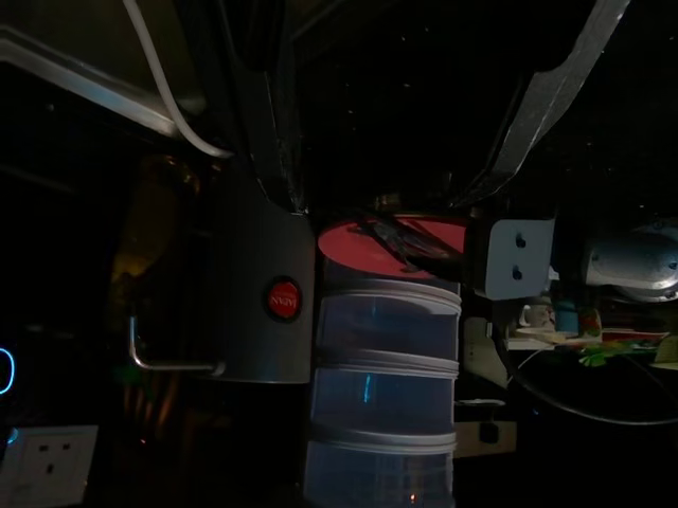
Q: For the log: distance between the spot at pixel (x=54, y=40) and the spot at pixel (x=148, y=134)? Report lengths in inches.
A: 4.6 in
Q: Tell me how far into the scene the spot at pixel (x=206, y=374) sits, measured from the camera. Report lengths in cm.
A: 38.3 cm
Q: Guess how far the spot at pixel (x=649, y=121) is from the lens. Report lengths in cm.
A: 35.3 cm
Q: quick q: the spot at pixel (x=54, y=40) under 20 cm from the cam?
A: no
